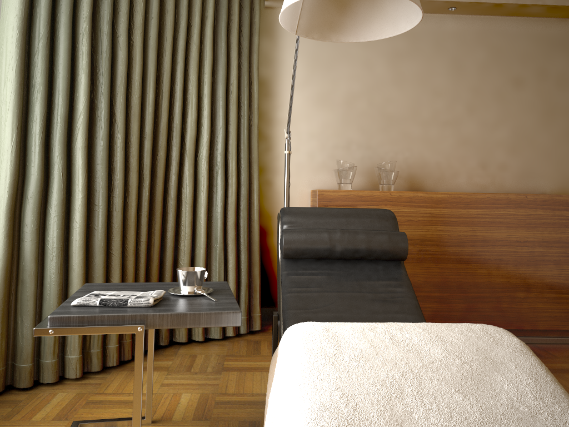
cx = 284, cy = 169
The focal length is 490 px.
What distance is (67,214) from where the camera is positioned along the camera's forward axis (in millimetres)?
2278

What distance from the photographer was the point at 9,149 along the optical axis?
2.07 metres

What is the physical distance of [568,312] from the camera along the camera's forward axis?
2.96m

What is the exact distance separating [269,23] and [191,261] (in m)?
1.71

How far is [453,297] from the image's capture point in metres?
2.93

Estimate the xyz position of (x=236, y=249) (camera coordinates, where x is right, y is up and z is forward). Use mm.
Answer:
(-287, -487, 2968)

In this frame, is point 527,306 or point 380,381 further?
point 527,306

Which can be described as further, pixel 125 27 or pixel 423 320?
pixel 125 27

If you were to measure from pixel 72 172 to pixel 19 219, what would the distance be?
11.7 inches

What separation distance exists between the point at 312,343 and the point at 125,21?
1937mm

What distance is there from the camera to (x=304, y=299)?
1.99 m

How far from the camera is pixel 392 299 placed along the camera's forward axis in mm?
2019

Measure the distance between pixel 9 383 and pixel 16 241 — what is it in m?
0.61

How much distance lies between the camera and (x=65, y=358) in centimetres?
220

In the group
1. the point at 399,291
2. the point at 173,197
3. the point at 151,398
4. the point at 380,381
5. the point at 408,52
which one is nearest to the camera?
the point at 380,381

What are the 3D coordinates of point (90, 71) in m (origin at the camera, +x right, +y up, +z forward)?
(-0.91, 0.46, 2.31)

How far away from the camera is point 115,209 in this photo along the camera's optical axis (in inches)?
94.7

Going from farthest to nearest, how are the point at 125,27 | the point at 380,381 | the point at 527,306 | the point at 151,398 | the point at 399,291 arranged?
the point at 527,306, the point at 125,27, the point at 399,291, the point at 151,398, the point at 380,381

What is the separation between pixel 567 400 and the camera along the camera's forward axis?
102 cm

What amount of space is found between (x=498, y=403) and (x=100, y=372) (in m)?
1.93

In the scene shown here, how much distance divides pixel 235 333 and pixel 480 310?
147cm

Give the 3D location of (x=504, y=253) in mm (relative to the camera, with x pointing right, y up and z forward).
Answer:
(1325, -506, 2959)
